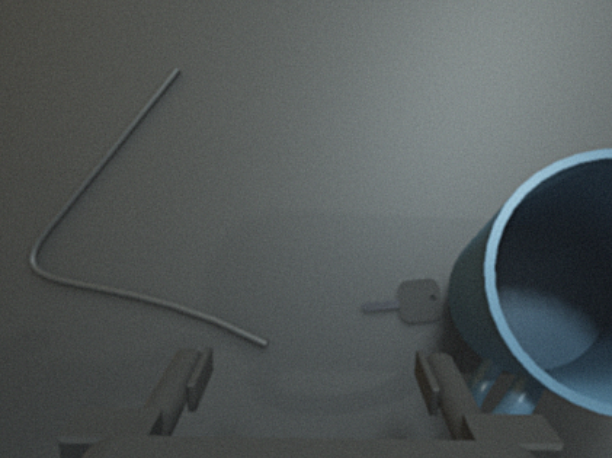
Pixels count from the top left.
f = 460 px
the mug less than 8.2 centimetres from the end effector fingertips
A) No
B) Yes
A
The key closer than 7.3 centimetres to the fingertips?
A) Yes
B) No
B
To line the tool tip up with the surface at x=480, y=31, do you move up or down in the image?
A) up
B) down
A
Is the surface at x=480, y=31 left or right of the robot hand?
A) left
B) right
B
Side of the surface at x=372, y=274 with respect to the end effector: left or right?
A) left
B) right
B
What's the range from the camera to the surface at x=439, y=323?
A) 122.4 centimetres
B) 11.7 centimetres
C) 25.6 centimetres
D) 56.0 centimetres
C
